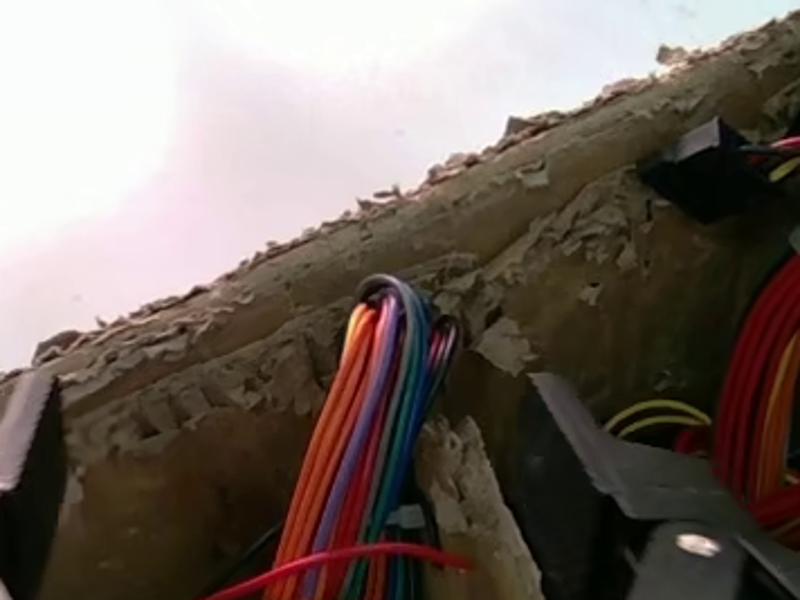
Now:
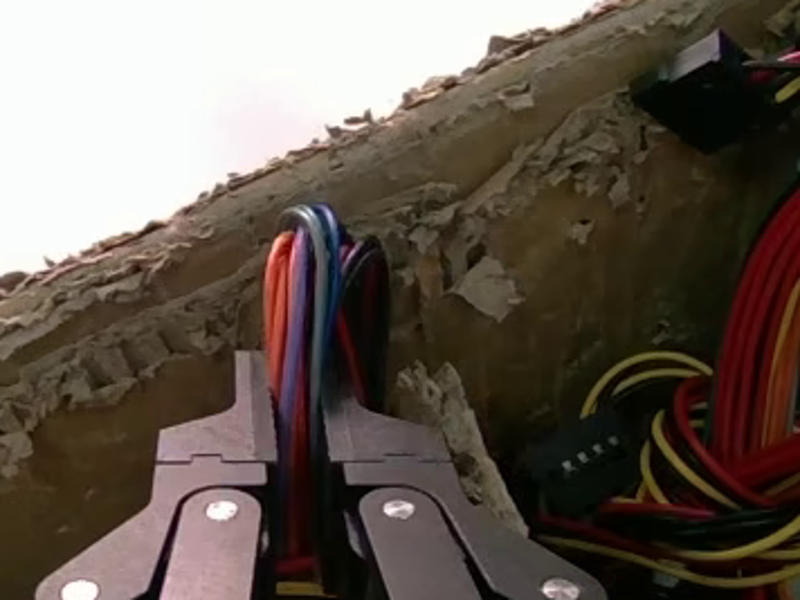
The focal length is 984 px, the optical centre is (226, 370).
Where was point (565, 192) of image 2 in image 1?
[577, 260]
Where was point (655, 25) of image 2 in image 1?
[660, 110]
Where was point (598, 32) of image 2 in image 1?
[608, 116]
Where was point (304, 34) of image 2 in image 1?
[315, 65]
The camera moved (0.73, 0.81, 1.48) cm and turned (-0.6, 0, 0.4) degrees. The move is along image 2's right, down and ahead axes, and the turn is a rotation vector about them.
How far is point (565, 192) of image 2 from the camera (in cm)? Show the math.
Same point in image 1: (577, 260)
Lens distortion: small
With the camera's turn undone = (577, 260) rotated by (0.6, 0, -0.4) degrees = (577, 247)
Parallax in y = 247 - 192 = 55 px
Pixels from centre = 247 - 370 = -123 px
Depth = (focal length · move down - pixels from centre · move ahead) / parallax = (984 · 0.81 - (-123) · 1.48) / 55 = (797.04 - (-182.04)) / 55 = 979.08 / 55 = 17.8 cm
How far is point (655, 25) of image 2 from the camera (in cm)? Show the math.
Same point in image 1: (660, 110)
Lens distortion: small
With the camera's turn undone = (660, 110) rotated by (0.6, 0, -0.4) degrees = (659, 96)
Parallax in y = 96 - 25 = 71 px
Pixels from centre = 96 - 370 = -274 px
Depth = (focal length · move down - pixels from centre · move ahead) / parallax = (984 · 0.81 - (-274) · 1.48) / 71 = (797.04 - (-405.52)) / 71 = 1202.56 / 71 = 16.9 cm
